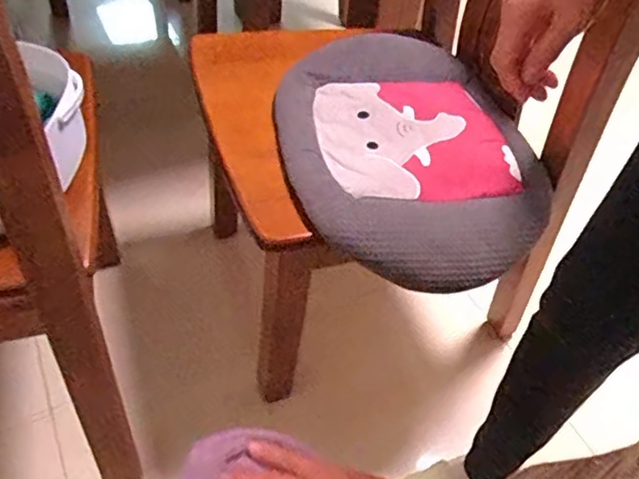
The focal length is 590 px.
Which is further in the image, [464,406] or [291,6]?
[291,6]

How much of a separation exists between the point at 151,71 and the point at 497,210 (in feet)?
3.34

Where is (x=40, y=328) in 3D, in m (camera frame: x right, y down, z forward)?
(-0.311, 0.099, 0.665)

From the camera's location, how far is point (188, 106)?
1.51 meters

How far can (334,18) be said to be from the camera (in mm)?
1974

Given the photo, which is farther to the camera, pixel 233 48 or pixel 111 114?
pixel 111 114

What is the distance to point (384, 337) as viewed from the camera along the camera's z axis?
1.12 m

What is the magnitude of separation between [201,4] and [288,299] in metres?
1.32

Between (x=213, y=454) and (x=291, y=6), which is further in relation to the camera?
(x=291, y=6)

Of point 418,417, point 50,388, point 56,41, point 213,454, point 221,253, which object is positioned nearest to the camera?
point 213,454

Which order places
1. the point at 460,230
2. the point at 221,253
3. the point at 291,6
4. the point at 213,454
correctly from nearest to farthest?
the point at 213,454, the point at 460,230, the point at 221,253, the point at 291,6

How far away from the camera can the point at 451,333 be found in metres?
1.13

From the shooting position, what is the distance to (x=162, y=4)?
7.694ft

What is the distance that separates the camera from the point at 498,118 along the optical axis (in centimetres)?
86.9

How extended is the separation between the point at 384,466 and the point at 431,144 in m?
0.58

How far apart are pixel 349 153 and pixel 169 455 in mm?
554

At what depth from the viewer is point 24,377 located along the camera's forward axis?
3.169ft

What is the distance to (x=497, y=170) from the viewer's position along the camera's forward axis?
76.4 centimetres

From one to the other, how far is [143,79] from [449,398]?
3.279 feet

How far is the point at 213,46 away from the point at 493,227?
0.55 metres

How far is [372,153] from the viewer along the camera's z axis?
0.77 metres

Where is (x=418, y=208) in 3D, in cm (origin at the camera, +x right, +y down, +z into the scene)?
(12.1, -3.7, 71.3)

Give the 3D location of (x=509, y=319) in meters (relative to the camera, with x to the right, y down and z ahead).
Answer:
(0.355, 0.149, 1.096)
